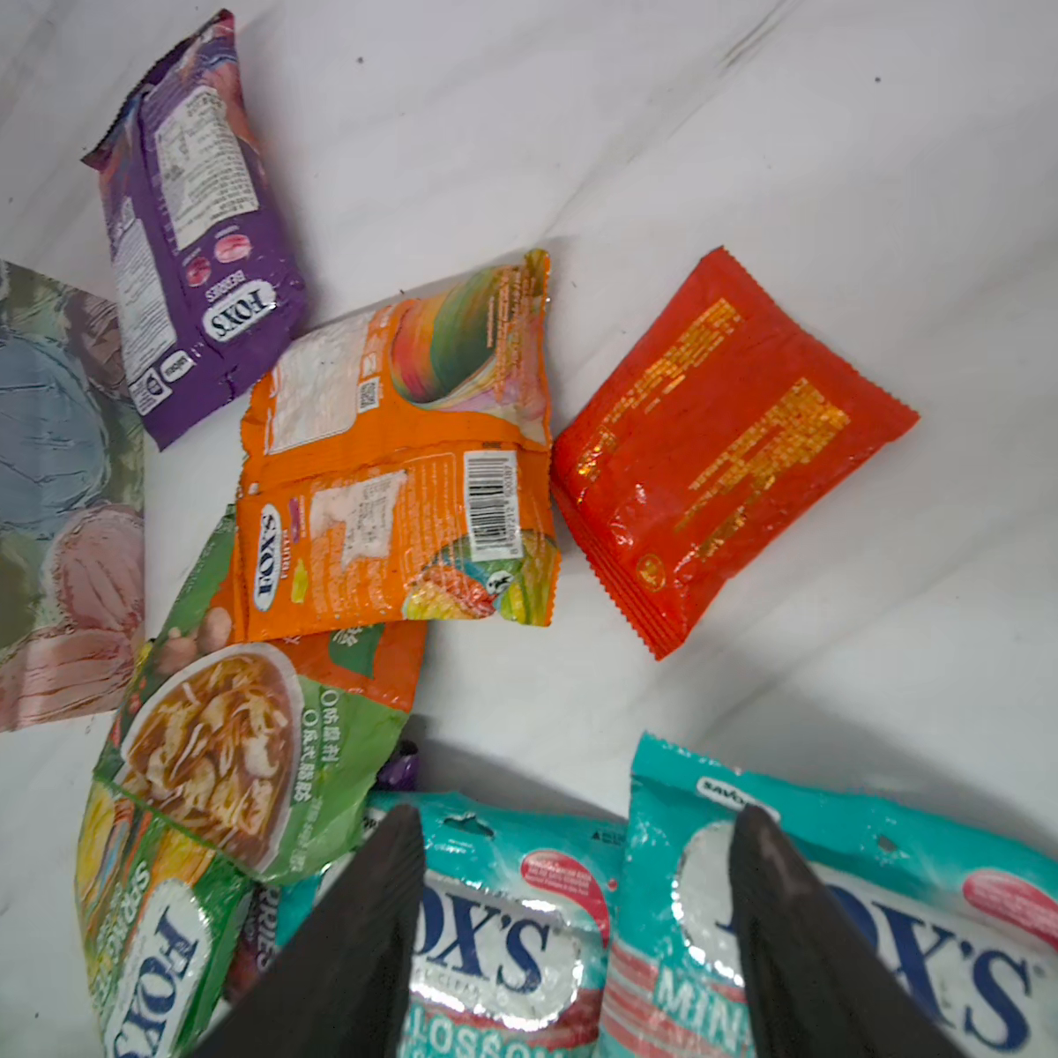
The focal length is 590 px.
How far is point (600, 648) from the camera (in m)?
0.218
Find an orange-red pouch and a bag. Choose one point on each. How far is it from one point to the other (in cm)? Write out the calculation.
Orange-red pouch: at (730, 420), depth ≈ 18.8 cm
Bag: at (1024, 953), depth ≈ 14.9 cm
Offset across the image ≈ 14.6 cm
Depth offset = 18.8 − 14.9 = 3.9 cm
Straight-line distance = √(offset across the image² + depth offset²) = √(14.6² + 3.9²) = 15.1 cm
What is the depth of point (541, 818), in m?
0.212
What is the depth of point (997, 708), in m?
0.168
